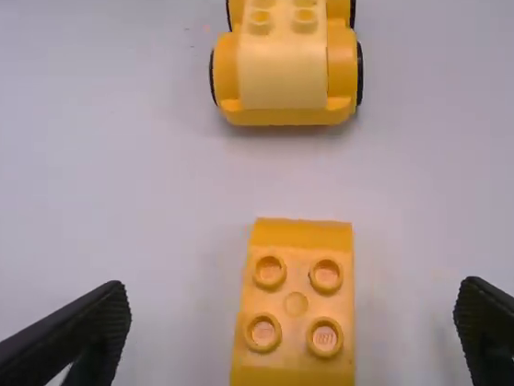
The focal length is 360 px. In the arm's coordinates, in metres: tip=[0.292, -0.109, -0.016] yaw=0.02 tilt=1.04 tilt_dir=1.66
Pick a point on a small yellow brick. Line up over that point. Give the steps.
Small yellow brick: at (295, 304)
Spot straight below the gripper: (295, 302)
Offset right in the picture ≈ 0.000 m
Offset up in the picture ≈ -0.001 m
Picture right, in the arm's axes = (cos(yaw), sin(yaw)) = (cos(0.02), sin(0.02)) = (1.000, 0.020)
Picture up, in the arm's axes = (-sin(yaw), cos(yaw)) = (-0.020, 1.000)
Move = offset right * picture right + offset up * picture up = 0.000 * (1.000, 0.020) + (-0.001) * (-0.020, 1.000) = (0.000, -0.001) m
Target = tip + move = (0.292, -0.109) + (0.000, -0.001) = (0.292, -0.110) m
Length of the move = sqrt(0.000^2 + (-0.001)^2) = 0.001 m
Lined up before the move (within 0.02 m)? 0.001 < 0.02, so yes
